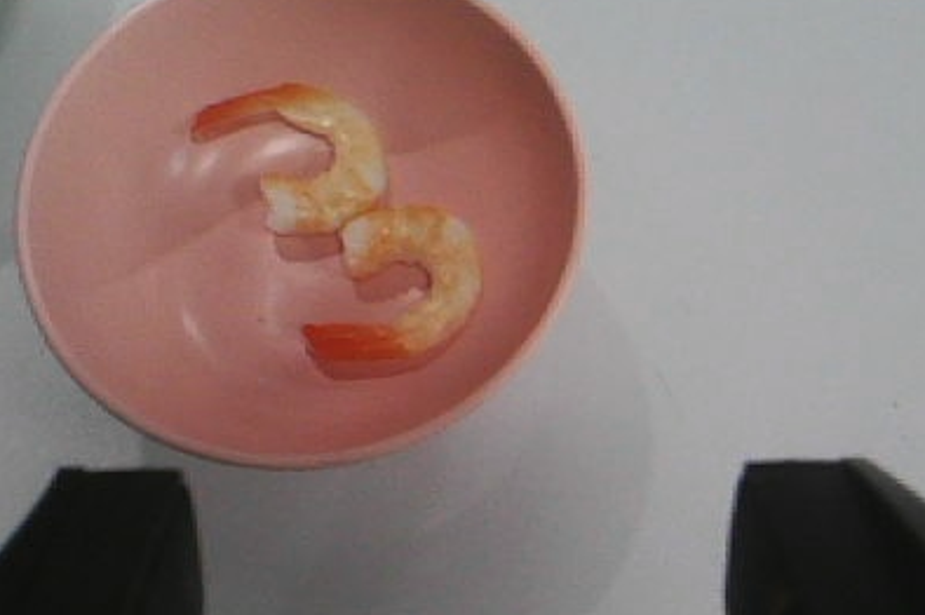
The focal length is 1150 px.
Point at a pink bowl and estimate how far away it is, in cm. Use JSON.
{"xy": [167, 299], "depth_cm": 31.0}
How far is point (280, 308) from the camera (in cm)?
31.8
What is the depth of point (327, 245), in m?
0.324
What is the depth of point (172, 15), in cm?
29.7
